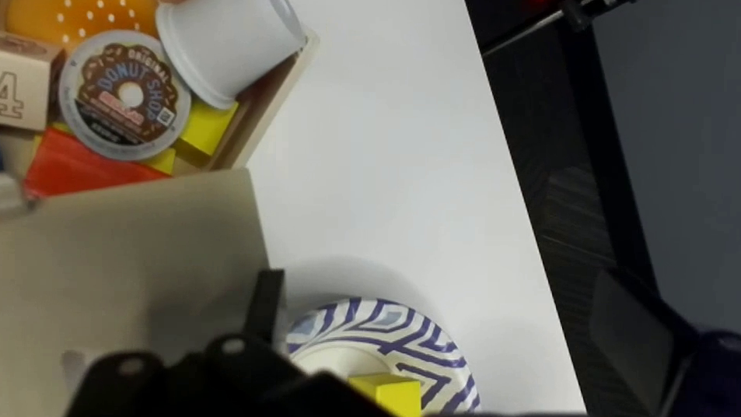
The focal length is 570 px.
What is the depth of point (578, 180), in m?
1.548
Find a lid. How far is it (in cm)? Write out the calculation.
Location: (124, 91)
Opposite edges: (88, 40), (156, 154)
Apparent span = √((156 - 88)² + (154 - 40)²) = 133 px
Physical span ≈ 4.8 cm
Distance from the camera = focal length × physical span / apparent span = 570 × 4.8 / 133 = 20.6 cm
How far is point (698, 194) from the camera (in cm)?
139.3
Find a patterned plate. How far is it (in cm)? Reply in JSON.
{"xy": [365, 336], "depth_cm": 31.4}
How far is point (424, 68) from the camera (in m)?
0.369
